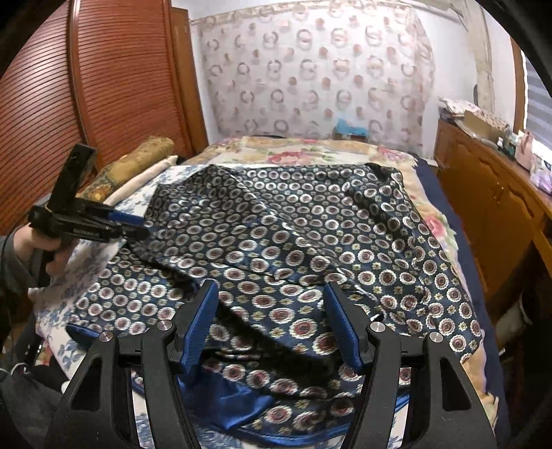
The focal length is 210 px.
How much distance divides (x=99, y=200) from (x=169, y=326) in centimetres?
43.4

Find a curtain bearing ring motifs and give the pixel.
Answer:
[311, 69]

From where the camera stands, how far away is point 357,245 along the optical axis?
20.3 centimetres

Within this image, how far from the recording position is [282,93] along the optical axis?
1.725m

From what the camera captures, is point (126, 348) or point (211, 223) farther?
point (211, 223)

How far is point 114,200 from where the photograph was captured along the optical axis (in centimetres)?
37.1

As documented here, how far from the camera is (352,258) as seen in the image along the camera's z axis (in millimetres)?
193

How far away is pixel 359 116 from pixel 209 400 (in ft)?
6.878

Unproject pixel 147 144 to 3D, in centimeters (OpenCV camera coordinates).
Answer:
(-32.2, -22.1, 46.0)

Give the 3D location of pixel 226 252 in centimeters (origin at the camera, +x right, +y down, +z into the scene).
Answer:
(-4.2, 2.3, 20.2)

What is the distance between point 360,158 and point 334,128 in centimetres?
89.7

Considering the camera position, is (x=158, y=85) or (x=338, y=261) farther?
(x=158, y=85)

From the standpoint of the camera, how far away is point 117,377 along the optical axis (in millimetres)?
45

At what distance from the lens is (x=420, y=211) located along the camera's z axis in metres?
0.657

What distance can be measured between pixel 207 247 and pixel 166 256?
46mm

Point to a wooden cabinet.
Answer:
[490,207]

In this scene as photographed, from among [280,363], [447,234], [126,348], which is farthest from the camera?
[447,234]

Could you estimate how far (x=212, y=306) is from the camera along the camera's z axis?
0.104 meters

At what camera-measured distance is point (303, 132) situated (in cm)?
192.3
